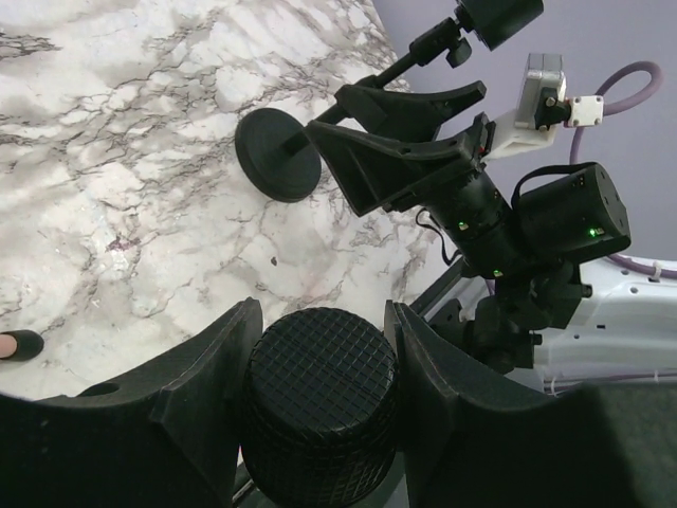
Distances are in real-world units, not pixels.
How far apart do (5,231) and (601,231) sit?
0.417m

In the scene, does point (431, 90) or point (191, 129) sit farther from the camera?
point (431, 90)

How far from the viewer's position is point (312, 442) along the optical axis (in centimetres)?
9.9

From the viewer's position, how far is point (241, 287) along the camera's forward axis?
0.397m

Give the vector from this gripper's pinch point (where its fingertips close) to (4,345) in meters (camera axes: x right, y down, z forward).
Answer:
(-0.191, 0.032, 0.091)

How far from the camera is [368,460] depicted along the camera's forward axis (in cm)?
10.6

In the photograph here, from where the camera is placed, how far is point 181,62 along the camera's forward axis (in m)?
0.415

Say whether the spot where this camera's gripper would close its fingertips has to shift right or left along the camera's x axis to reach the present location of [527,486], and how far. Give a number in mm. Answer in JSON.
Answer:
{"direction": "right", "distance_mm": 26}

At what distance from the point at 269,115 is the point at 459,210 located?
0.837 ft

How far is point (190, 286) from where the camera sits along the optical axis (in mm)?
362

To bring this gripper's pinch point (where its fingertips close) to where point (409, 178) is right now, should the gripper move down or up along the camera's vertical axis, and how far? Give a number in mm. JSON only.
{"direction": "up", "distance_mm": 77}

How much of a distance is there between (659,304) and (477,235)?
0.182 m

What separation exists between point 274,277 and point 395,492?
0.277 meters

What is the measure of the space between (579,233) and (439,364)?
0.888ft

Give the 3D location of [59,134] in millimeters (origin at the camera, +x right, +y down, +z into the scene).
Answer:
(-220, -97, 319)

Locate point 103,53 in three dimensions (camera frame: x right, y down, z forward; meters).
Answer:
(-0.210, -0.181, 0.361)

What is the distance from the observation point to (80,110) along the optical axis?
33.5 centimetres

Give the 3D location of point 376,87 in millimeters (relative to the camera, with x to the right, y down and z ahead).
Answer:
(31, -157, 377)

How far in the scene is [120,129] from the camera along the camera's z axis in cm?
35.4

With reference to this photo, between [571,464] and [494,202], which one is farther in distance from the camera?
[494,202]

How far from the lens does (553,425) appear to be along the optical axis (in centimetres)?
3.7

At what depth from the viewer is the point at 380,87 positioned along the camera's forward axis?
1.247 feet

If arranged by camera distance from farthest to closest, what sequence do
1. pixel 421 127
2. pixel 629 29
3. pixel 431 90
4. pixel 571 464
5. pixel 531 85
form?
pixel 431 90
pixel 629 29
pixel 421 127
pixel 531 85
pixel 571 464

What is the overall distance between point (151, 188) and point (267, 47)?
26.0 centimetres

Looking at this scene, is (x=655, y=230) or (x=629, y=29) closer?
(x=629, y=29)

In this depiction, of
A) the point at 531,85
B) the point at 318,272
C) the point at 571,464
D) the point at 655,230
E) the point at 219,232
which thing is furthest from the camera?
the point at 655,230

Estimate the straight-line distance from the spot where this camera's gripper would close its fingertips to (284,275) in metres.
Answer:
0.293
